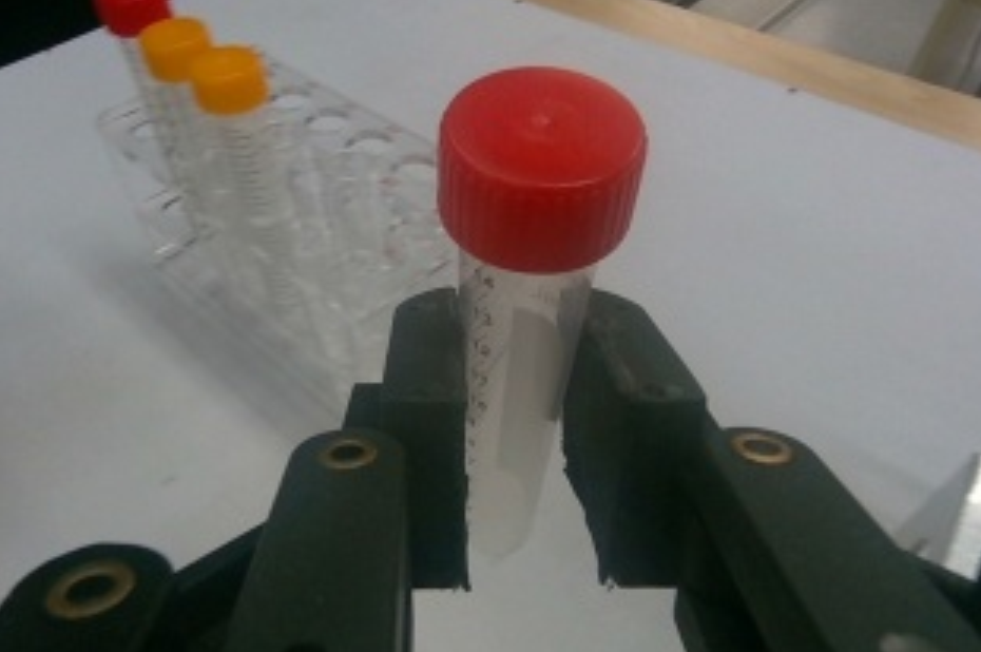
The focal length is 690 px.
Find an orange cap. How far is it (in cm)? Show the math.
Pixel: (229, 83)
Opposite edges: (191, 80), (264, 80)
Size in the image = 264 - 191 = 73 px
Real size ~ 2.0 cm
Distance from the camera = focal length * real size / size in the image = 690 * 2.0 / 73 = 18.9 cm
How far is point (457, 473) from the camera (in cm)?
7.8
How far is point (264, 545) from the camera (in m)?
0.06
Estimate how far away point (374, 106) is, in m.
0.40
